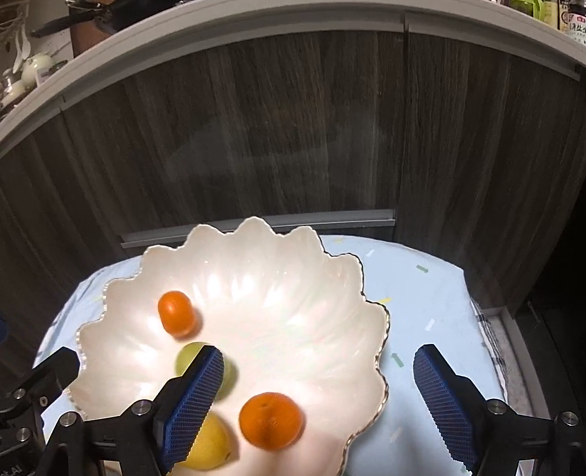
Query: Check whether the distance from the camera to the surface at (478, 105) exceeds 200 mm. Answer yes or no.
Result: yes
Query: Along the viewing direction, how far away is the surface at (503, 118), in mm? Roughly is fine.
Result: 344 mm, roughly.
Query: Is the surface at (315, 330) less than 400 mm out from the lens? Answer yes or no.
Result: yes
